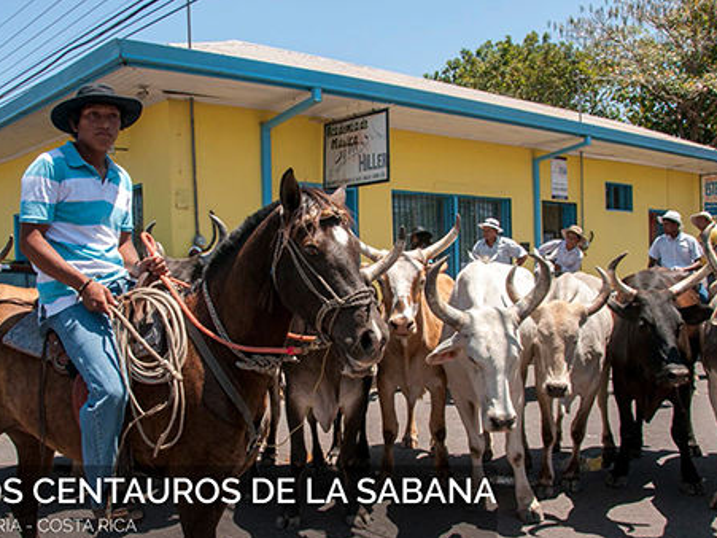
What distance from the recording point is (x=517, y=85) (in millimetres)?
33860

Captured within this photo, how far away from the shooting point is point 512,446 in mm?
5118

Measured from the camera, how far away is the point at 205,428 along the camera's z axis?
303cm

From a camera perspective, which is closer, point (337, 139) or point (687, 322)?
point (687, 322)

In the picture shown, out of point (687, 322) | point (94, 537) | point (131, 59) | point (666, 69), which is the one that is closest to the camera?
point (94, 537)

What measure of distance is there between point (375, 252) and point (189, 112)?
4.84 meters

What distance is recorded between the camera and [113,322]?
3166 mm

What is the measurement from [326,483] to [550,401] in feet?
6.88

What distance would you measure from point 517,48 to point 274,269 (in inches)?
1459

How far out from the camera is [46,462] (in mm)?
3950

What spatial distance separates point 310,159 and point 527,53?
28.4 metres

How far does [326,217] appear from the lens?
2.92 meters

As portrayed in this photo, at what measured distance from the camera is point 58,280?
314 centimetres

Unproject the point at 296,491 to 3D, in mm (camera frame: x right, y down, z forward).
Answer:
(-470, 1677, 5008)

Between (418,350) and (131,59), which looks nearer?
(418,350)

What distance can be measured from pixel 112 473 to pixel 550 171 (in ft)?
44.5

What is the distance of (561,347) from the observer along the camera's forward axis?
5231mm

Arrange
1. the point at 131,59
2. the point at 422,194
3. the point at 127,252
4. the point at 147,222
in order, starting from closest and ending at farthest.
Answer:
1. the point at 127,252
2. the point at 131,59
3. the point at 147,222
4. the point at 422,194

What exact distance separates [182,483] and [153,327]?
29.1 inches

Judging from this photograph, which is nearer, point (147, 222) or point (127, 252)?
point (127, 252)

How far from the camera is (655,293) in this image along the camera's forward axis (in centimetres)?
574

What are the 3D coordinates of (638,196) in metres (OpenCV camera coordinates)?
(7.17, -1.85, 17.35)

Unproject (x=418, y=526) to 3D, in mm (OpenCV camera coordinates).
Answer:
(452, 1924, 4983)
